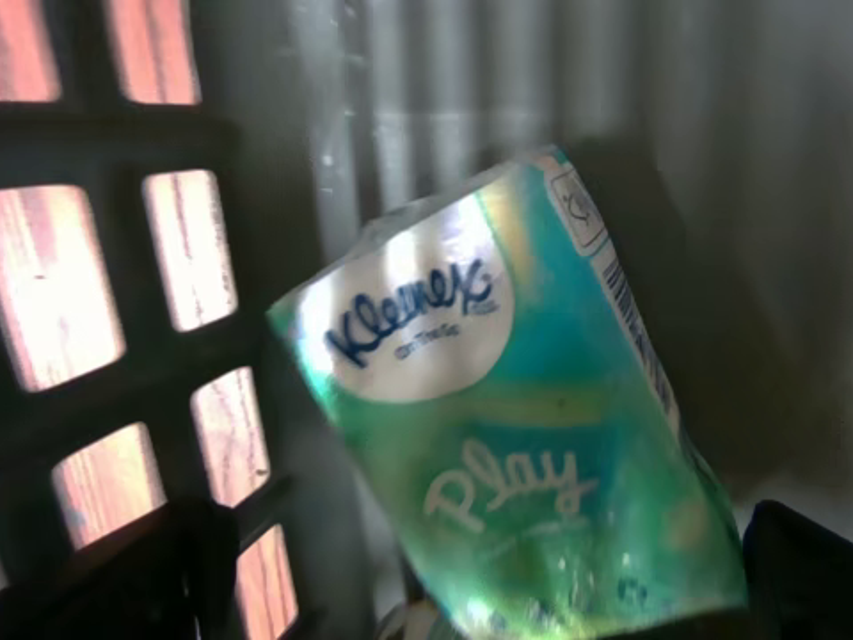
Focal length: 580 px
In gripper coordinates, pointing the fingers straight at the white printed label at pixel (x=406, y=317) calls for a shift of 1 cm to the left and 4 cm up.
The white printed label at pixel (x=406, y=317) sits 4 cm from the gripper's fingertips.
